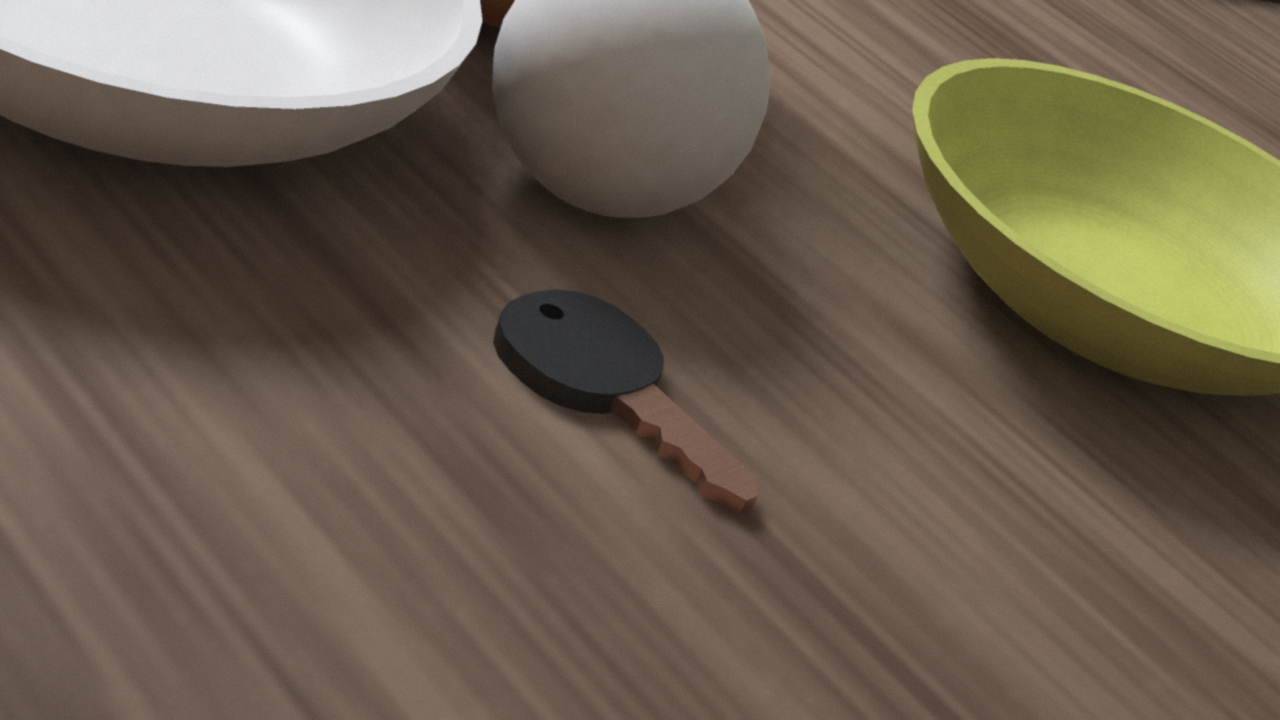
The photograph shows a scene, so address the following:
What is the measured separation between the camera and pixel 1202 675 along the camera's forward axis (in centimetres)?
27.3

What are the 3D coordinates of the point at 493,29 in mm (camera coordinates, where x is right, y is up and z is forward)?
(-28, 64, 367)

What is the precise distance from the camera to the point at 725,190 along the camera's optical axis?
0.344 meters

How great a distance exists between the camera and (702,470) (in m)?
0.268

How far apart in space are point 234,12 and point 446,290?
76 mm

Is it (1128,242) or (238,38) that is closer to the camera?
(238,38)

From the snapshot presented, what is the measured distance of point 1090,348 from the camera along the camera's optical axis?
1.048ft

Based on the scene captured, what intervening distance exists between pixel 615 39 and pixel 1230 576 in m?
0.127

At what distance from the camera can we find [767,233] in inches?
13.25

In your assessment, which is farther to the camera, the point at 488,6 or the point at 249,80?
the point at 488,6

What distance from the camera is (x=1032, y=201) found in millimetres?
372

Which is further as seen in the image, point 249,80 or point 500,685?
point 249,80

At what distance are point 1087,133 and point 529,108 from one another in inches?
5.33

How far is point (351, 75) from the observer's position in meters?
0.319

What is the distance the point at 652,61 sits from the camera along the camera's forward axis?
0.292 meters

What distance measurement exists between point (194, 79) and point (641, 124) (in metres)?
0.074

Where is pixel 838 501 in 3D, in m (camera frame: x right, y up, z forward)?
(0.029, -0.021, 0.278)
